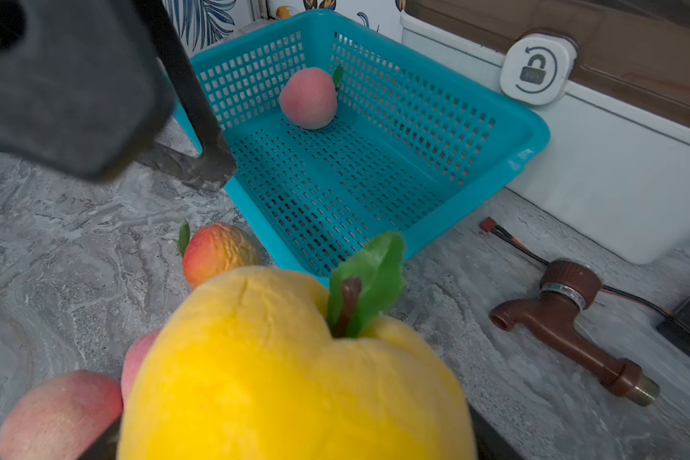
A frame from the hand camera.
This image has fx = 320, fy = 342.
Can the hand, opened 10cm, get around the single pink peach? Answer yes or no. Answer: Yes.
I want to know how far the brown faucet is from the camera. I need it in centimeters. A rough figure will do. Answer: About 26cm.
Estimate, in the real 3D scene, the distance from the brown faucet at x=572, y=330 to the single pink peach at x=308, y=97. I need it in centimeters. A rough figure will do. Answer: About 35cm.
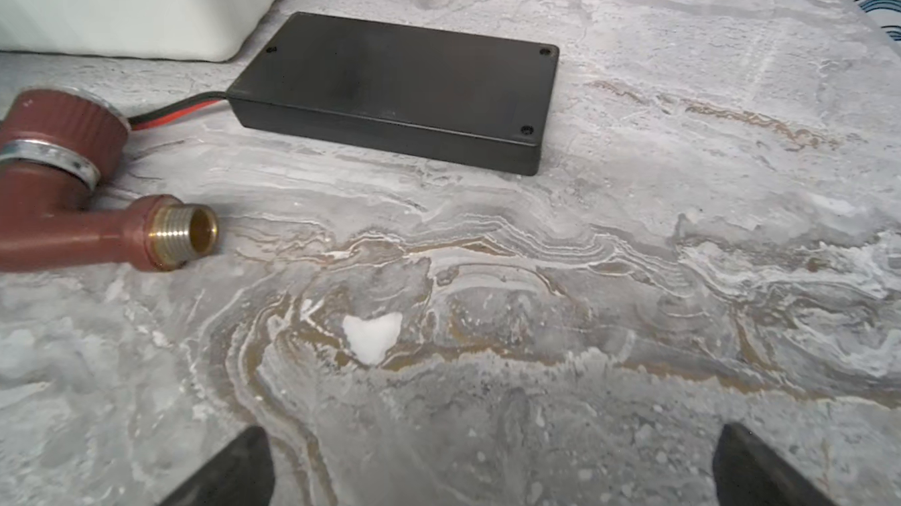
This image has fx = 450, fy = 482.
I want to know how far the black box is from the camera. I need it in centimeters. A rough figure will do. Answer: About 21cm.
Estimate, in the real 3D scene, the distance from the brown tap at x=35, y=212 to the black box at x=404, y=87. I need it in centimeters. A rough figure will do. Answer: About 14cm.
